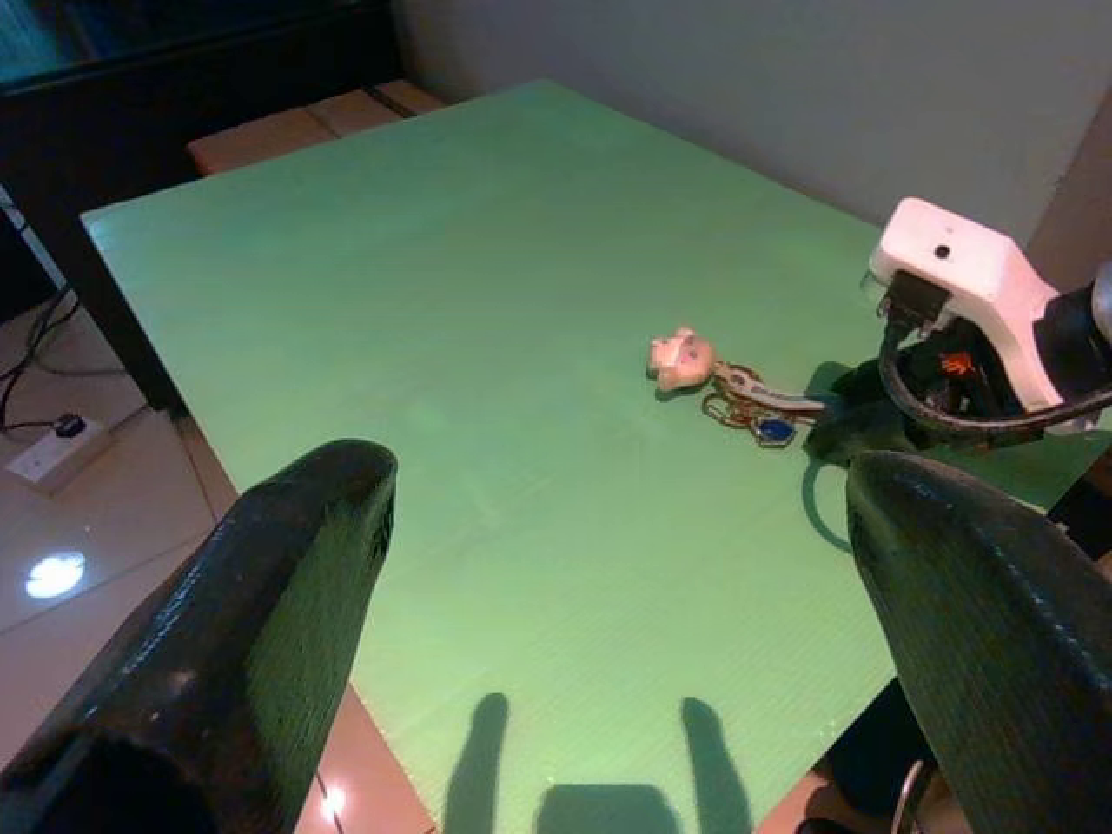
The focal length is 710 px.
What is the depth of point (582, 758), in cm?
26.4
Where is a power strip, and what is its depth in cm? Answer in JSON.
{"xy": [56, 459], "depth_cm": 99.3}
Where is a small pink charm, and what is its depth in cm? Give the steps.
Pixel: (681, 360)
Endpoints: (654, 371), (712, 347)
Size in the image = √((712 - 654)² + (371 - 347)²) = 63 px
Actual size ≈ 3.5 cm
Depth = focal length × actual size / size in the image = 710 × 3.5 / 63 = 39.4 cm
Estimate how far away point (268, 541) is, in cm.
6.9
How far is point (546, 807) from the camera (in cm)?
25.2
